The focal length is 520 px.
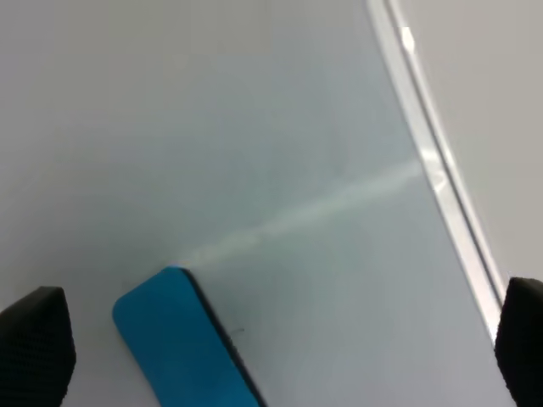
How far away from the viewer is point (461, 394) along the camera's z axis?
1.044 feet

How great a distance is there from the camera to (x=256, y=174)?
368 mm

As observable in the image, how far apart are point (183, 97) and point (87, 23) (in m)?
0.105

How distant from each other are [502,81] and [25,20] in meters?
0.369

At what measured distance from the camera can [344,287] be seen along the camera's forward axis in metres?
0.343

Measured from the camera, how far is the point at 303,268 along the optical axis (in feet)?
1.147

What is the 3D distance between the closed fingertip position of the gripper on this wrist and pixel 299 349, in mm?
229

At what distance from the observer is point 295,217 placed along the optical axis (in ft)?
1.173

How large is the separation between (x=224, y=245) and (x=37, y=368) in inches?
10.16

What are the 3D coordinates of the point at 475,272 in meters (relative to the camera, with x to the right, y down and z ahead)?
(0.129, 0.044, 0.333)

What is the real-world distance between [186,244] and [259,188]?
0.065 m

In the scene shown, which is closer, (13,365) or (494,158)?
(13,365)

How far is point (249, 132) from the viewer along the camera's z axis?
1.230 ft

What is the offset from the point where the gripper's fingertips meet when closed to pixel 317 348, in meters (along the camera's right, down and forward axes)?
(0.026, 0.064, 0.217)

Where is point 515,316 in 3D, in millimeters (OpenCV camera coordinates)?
(53, 25, 114)

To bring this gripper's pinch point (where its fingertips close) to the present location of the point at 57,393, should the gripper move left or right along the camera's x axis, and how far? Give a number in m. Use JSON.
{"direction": "left", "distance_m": 0.049}

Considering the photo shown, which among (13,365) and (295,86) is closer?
(13,365)

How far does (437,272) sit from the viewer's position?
1.102 ft

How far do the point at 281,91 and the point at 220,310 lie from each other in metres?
0.163

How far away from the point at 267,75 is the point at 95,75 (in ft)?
0.444

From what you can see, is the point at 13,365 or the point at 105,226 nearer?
the point at 13,365

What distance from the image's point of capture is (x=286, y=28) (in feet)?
1.266

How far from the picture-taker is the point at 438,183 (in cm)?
34.8

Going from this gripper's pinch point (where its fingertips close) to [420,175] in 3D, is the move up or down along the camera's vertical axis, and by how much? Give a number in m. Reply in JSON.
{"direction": "up", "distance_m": 0.049}

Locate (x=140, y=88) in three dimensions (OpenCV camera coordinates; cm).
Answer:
(-10.1, -8.8, 39.5)
